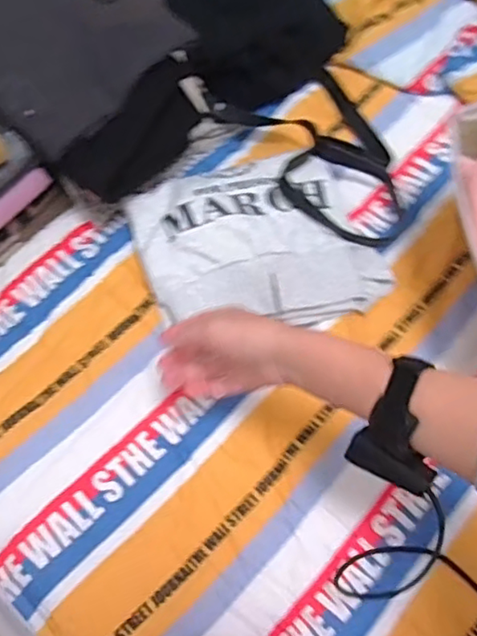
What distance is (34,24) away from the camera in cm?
70.3

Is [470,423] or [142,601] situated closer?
[470,423]

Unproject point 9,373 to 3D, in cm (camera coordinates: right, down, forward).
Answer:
(-25.9, 6.5, 70.0)

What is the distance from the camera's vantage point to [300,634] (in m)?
0.573

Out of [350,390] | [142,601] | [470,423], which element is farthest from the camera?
[142,601]

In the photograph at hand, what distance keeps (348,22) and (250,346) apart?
0.590 m

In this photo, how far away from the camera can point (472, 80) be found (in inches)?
32.65

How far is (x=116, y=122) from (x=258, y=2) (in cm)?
30.7

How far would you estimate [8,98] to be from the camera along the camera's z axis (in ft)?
2.308

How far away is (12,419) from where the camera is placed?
0.677 m

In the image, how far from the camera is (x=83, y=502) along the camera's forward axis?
62.9 centimetres

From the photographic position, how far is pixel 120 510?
631mm

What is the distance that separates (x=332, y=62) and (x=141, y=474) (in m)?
0.617

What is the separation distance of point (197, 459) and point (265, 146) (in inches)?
17.01

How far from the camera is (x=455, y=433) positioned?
40.2 centimetres

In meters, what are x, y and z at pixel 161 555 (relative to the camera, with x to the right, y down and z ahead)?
(-0.078, 0.243, 0.613)

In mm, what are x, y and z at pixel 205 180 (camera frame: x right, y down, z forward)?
(-39, -165, 764)

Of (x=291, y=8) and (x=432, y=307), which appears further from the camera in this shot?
(x=291, y=8)

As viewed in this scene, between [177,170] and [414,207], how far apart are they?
314 mm

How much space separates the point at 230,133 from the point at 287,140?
0.250 ft

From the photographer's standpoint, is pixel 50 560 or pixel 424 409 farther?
pixel 50 560

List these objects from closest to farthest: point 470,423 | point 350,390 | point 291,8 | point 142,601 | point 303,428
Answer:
point 470,423 → point 350,390 → point 142,601 → point 303,428 → point 291,8

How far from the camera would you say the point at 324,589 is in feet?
1.906
